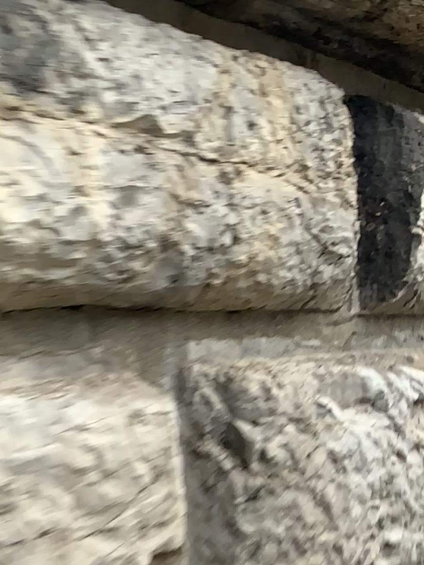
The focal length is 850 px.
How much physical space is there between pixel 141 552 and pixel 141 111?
1.47 feet

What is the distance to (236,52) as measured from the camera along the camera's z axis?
103cm

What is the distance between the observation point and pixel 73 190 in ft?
2.67

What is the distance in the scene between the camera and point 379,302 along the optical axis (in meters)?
1.31

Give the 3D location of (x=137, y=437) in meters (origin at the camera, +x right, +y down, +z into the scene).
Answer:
(-0.07, 0.15, 0.83)

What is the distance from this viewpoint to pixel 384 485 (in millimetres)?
1131

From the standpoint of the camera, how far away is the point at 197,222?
3.06 ft

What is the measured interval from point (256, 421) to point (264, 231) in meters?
0.23

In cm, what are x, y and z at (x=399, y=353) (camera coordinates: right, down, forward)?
(29, 11, 132)

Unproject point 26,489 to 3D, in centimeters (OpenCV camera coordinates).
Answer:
(-16, 18, 73)

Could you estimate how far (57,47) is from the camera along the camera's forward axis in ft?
2.69

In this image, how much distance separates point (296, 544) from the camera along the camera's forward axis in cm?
99

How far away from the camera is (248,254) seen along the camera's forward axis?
1.01 m

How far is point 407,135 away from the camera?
1.30 m

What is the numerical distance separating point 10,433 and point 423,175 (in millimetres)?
845
